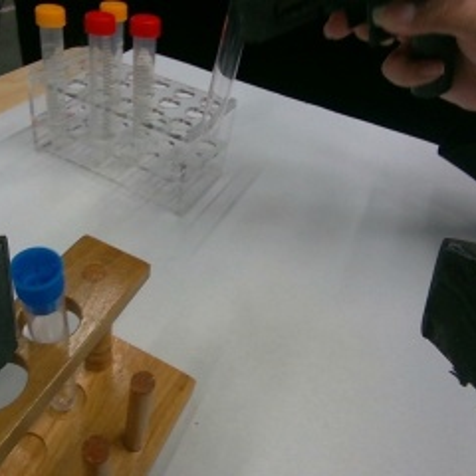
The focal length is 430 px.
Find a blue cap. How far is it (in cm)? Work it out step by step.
Position in the image: (36, 262)
Edges: (37, 248), (37, 314)
Span in pixels = 314 - 248 = 66 px
Actual span: about 2.1 cm
Depth = focal length * actual span / span in pixels = 430 * 2.1 / 66 = 13.7 cm
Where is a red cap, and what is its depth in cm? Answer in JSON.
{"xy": [145, 26], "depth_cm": 30.4}
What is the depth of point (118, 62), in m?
0.365
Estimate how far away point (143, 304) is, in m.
0.279
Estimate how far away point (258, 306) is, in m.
0.289
